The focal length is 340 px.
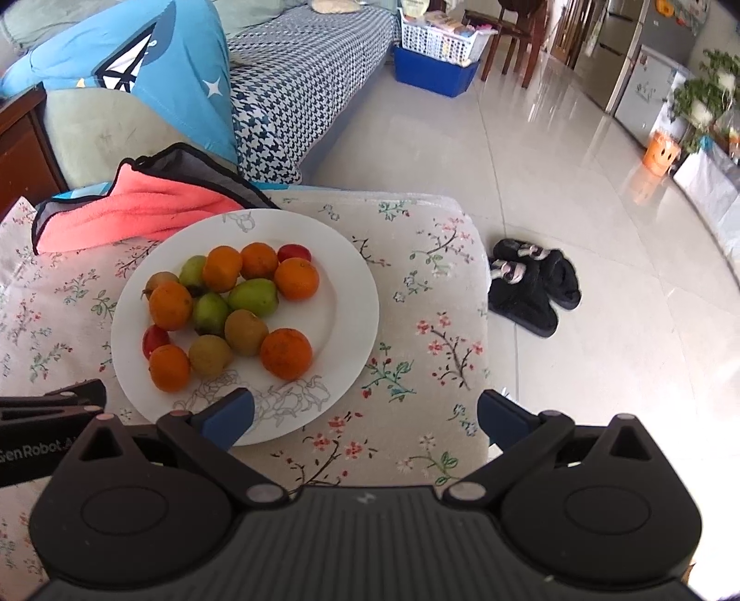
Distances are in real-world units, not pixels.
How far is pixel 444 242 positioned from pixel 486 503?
27.6 centimetres

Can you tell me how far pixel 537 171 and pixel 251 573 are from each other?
1309 millimetres

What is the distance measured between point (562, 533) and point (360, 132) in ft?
3.949

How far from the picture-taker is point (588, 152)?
1279 mm

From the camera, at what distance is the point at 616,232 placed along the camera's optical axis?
0.919m

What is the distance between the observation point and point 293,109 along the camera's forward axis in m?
0.530

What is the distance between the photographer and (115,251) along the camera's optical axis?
27.8 centimetres

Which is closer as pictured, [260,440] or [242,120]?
[260,440]

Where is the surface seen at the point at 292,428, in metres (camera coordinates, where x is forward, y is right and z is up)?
(0.189, -0.041, -0.067)

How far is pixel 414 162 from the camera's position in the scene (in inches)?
38.36

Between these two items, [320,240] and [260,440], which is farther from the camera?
[320,240]

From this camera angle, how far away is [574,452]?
7.4 centimetres

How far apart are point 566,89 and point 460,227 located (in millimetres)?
2918

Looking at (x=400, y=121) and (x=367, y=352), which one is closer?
(x=367, y=352)

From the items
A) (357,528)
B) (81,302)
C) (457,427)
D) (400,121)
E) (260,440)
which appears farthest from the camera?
(400,121)

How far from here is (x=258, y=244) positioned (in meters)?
0.247

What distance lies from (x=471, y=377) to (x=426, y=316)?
5.7 centimetres

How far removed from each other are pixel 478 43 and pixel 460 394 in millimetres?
1597

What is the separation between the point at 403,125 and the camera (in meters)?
1.124

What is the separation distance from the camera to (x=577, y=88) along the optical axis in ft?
7.191

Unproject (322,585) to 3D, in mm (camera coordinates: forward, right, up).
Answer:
(36, -6, -37)

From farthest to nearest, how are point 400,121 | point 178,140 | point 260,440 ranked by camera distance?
point 400,121 → point 178,140 → point 260,440

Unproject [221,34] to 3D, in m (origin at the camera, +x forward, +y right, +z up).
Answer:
(0.249, -0.148, 0.288)
